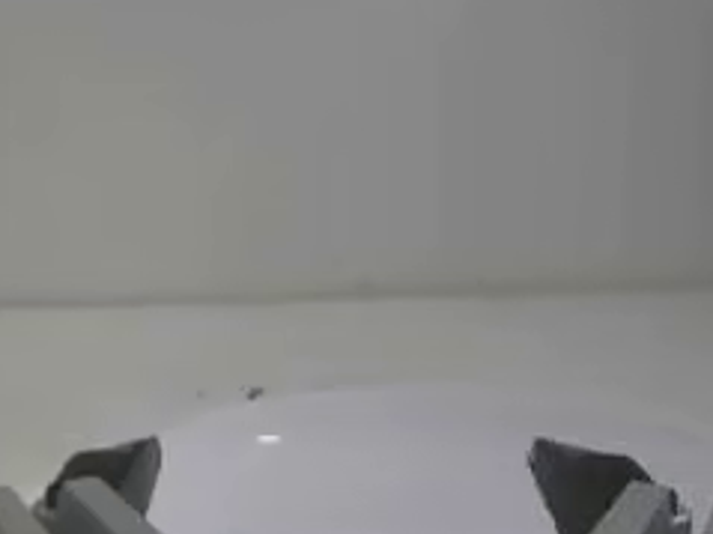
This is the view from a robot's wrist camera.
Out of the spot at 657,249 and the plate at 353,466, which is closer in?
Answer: The plate at 353,466, it seems.
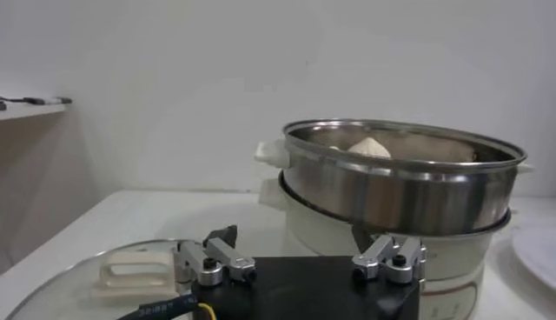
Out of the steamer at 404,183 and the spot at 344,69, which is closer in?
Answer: The steamer at 404,183, it seems.
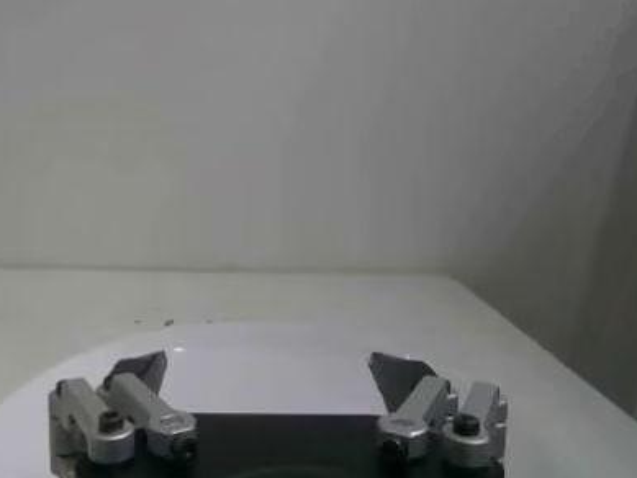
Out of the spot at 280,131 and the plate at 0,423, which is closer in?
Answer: The plate at 0,423, it seems.
